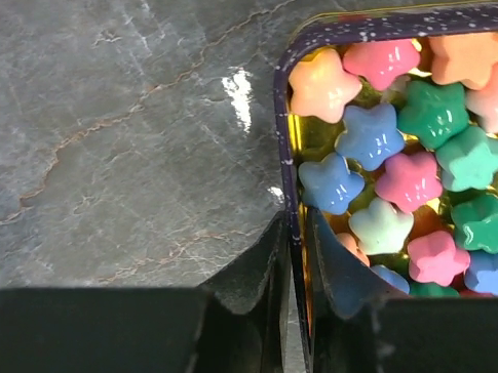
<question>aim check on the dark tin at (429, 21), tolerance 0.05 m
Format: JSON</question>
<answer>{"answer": false}</answer>
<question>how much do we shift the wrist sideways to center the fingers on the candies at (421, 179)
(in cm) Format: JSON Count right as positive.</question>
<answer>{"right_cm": 4}</answer>
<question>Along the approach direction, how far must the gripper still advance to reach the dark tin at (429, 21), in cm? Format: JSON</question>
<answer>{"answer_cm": 1}</answer>
